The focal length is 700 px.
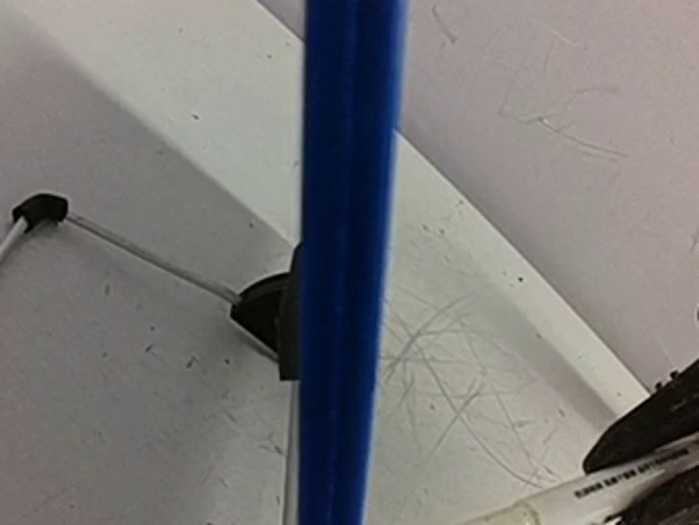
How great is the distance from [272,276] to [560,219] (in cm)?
43.3

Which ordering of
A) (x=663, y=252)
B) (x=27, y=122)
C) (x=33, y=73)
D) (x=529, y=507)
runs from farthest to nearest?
(x=663, y=252) → (x=33, y=73) → (x=27, y=122) → (x=529, y=507)

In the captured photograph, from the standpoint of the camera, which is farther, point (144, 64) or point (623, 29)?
point (623, 29)

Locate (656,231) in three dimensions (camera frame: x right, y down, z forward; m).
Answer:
(0.320, -0.033, 0.684)

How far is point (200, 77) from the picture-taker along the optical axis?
483 mm

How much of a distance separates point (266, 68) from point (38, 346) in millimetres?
409

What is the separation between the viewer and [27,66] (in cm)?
34.3

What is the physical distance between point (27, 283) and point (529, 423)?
13.03 inches

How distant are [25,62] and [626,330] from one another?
2.076ft

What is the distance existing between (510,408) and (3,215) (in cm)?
33.0

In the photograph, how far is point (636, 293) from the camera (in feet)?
2.314

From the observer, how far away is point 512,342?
0.527 metres

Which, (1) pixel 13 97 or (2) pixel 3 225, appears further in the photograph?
(1) pixel 13 97

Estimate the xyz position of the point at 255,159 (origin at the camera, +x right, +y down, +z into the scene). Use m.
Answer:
(-0.060, -0.067, 0.448)

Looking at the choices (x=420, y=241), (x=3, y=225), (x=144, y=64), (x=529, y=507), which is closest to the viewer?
(x=529, y=507)

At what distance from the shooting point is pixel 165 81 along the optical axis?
0.442 meters

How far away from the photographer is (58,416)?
0.213 metres

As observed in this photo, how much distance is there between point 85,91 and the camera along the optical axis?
0.367 m

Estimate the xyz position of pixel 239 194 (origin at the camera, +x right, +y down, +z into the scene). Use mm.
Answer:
(-64, -39, 402)

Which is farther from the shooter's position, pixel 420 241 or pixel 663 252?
pixel 663 252

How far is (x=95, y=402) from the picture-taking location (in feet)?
0.752

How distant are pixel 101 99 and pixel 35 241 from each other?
13.8 centimetres

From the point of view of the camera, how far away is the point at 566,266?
0.717 meters
